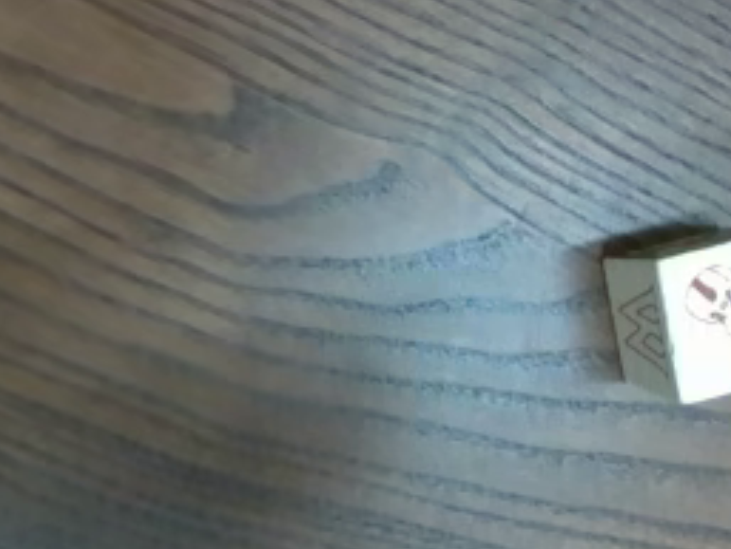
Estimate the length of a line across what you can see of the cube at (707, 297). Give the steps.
Real span ≈ 3.3 cm
Edges: (696, 237), (725, 393)
Span in the image = √((725 - 696)² + (393 - 237)²) = 159 px
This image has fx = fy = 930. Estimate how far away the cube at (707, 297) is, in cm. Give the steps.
Depth = focal length · real span / span in the image = 930 · 3.3 / 159 = 19.3 cm
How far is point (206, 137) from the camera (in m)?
0.203
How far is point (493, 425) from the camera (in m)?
0.219
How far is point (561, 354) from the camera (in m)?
0.218
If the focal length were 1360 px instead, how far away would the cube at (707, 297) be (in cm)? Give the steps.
Depth = focal length · real span / span in the image = 1360 · 3.3 / 159 = 28.2 cm
